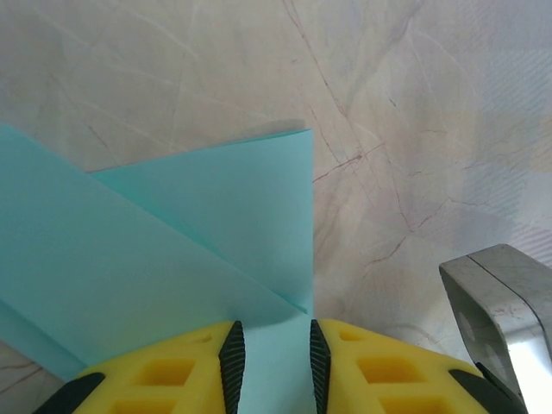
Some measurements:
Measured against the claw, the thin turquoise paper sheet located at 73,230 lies left.
